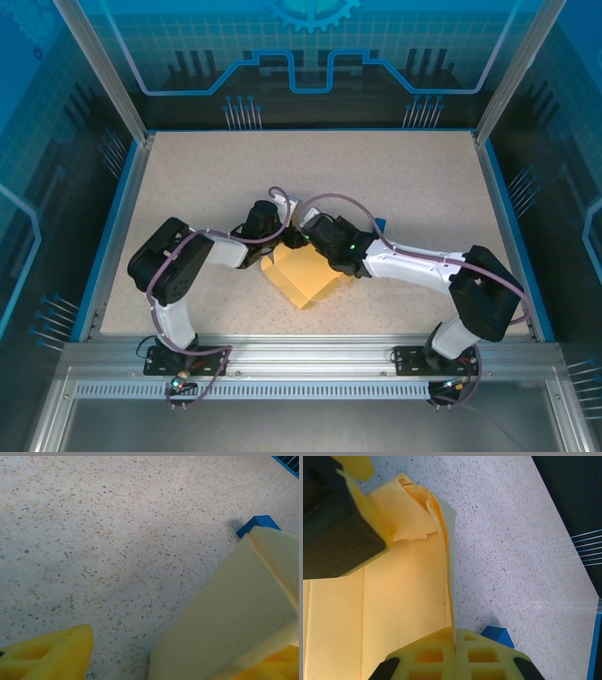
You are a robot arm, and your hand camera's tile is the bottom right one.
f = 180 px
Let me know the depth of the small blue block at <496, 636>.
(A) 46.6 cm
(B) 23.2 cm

B

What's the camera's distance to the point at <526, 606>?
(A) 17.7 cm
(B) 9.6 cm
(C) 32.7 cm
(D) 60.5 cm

C

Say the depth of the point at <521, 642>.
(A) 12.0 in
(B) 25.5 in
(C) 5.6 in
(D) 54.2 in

A

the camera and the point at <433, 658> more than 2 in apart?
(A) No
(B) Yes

B

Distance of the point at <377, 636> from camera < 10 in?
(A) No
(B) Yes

B

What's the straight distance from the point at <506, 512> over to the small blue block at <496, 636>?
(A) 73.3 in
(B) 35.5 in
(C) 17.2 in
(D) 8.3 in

D

